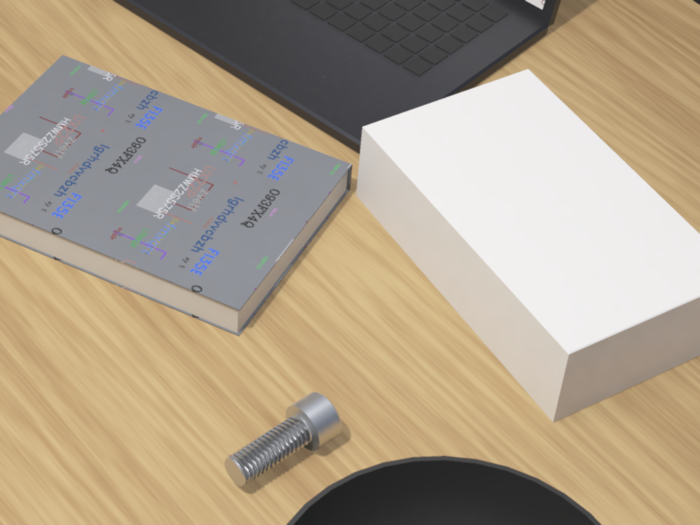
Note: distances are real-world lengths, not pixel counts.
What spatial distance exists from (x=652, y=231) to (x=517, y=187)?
92 millimetres

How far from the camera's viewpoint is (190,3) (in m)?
1.331

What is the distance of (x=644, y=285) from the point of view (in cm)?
106.8

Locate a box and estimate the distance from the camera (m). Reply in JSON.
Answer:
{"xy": [538, 239], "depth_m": 1.091}

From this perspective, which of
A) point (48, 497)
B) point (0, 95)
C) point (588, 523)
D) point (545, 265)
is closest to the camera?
point (588, 523)

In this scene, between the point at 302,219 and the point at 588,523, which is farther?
the point at 302,219

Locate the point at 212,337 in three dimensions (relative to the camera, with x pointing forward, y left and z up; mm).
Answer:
(1100, 88, -48)

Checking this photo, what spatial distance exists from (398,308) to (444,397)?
80 millimetres

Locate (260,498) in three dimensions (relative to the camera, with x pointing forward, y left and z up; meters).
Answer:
(1.012, 0.053, -0.139)

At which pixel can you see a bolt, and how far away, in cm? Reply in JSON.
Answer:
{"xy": [286, 438], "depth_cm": 101.5}

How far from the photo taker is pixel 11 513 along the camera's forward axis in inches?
39.07

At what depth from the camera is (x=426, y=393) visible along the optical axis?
3.539ft

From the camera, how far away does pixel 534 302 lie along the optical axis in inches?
41.36

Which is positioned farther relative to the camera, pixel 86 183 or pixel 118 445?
pixel 86 183

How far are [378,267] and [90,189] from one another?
201 mm

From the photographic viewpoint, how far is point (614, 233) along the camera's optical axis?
43.28 inches

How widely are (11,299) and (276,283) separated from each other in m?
0.173

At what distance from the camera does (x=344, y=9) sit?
1.339 metres

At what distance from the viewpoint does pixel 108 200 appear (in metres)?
1.149
